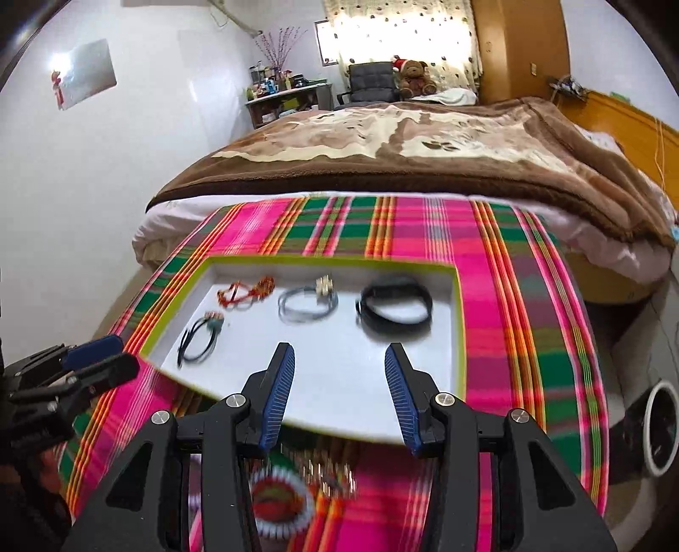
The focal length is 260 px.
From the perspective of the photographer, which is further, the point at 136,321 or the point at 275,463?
the point at 136,321

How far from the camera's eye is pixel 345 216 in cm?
35.5

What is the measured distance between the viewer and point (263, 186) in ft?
1.856

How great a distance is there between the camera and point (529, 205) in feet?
1.269

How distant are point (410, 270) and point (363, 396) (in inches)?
4.60

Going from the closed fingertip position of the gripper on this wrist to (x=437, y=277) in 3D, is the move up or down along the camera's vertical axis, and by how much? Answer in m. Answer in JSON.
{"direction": "up", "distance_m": 0.043}

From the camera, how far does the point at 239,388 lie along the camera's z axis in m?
0.195

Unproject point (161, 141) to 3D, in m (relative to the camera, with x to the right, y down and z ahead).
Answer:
(-1.117, -0.912, 1.191)

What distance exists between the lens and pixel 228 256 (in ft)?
0.930

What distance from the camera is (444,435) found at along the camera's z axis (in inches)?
2.48

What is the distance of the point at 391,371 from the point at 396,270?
0.461 ft

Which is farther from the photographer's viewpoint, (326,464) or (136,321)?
(136,321)

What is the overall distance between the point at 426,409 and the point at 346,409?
0.115 metres

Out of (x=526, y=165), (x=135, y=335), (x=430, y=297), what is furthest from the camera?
(x=526, y=165)

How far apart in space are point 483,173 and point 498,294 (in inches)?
13.25

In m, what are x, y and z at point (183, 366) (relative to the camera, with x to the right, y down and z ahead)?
(-0.151, 0.080, 0.216)

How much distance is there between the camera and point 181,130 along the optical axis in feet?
4.357

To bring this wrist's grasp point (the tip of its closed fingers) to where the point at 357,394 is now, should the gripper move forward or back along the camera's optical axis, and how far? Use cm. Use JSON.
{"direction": "forward", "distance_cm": 5.1}

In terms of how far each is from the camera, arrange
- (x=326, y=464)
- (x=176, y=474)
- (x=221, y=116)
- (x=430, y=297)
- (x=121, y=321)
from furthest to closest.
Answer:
1. (x=221, y=116)
2. (x=121, y=321)
3. (x=430, y=297)
4. (x=326, y=464)
5. (x=176, y=474)

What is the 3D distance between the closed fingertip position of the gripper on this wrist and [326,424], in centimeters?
7.3

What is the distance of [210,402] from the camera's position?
7.46 inches

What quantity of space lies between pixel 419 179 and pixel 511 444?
0.487 m

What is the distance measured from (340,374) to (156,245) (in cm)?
76.1

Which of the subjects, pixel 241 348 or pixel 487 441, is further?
pixel 241 348

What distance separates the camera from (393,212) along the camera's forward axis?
345 mm

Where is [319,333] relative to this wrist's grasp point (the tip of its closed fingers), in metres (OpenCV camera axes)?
(-0.017, 0.006, 0.095)

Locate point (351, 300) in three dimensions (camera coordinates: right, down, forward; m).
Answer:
(0.013, 0.014, 0.245)
